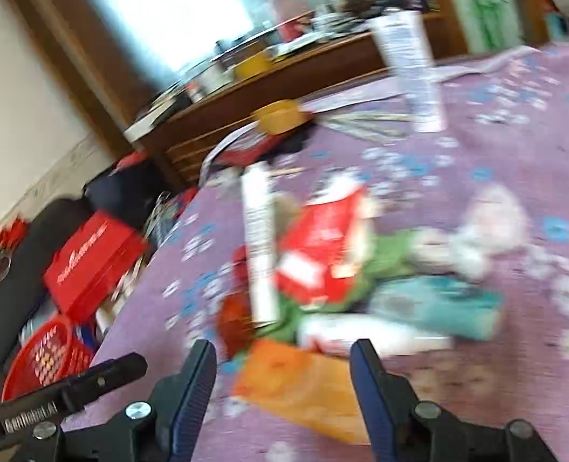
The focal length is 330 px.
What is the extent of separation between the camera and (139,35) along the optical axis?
1128 mm

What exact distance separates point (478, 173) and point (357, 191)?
6.82 inches

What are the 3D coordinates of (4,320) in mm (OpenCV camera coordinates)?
(-1030, 299, 860)

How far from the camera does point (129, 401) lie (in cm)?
27.1

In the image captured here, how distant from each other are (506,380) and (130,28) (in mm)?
1568

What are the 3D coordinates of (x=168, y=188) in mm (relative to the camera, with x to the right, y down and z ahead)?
(-498, -189, 1360)

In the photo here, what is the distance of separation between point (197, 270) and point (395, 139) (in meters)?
0.300

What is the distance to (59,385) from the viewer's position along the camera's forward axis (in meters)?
0.130

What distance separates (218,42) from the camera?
95.7 cm

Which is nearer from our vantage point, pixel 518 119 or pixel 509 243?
pixel 509 243

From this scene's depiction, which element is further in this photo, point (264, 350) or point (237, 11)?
point (237, 11)

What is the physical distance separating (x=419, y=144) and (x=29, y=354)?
669 mm

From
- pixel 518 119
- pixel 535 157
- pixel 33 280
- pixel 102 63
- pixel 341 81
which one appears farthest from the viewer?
pixel 102 63

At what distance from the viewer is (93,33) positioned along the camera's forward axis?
104.1 cm

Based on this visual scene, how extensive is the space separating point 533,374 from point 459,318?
0.064 metres

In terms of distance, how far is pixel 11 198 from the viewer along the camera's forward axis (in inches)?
44.36

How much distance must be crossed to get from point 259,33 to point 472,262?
104.5cm

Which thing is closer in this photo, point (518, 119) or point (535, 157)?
point (535, 157)

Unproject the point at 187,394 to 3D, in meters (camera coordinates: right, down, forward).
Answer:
(-0.027, 0.046, 0.082)

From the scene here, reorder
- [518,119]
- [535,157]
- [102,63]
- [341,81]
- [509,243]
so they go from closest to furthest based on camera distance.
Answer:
1. [509,243]
2. [535,157]
3. [518,119]
4. [341,81]
5. [102,63]

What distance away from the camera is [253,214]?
240 mm

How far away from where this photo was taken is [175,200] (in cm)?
121.3

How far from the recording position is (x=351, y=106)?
1.808 ft
